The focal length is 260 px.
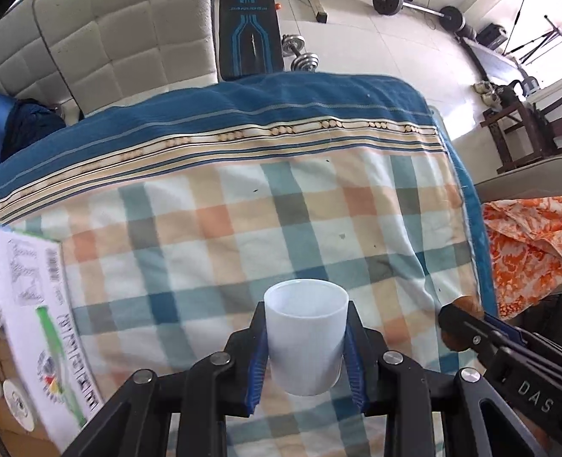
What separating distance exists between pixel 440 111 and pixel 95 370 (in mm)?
1787

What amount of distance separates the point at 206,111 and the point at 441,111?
1579mm

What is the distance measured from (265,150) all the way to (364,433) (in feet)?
1.073

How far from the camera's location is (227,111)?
0.246m

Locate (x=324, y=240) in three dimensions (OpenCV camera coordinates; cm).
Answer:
(4.1, 1.2, 24.9)

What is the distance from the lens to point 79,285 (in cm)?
20.4

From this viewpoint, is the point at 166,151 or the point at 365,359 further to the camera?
the point at 166,151

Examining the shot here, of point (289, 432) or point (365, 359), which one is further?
point (289, 432)

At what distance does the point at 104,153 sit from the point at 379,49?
165.4cm

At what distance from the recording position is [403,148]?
0.262 m

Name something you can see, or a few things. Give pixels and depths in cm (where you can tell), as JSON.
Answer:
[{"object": "walnut", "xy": [465, 303]}, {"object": "checked cloth", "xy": [225, 224], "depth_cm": 23.8}, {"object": "white plastic cup", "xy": [305, 334], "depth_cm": 8.8}, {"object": "padded sofa", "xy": [123, 40]}, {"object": "orange patterned cloth", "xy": [544, 245]}]

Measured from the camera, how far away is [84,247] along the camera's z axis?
0.212 metres

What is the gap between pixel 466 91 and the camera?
1.383m

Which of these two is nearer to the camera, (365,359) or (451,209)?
(365,359)

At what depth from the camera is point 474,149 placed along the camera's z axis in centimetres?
127.4

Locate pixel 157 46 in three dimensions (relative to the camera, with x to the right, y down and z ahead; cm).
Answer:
(-29.7, -42.2, 45.2)

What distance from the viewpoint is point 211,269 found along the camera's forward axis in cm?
23.1

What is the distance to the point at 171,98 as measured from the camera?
0.791 feet
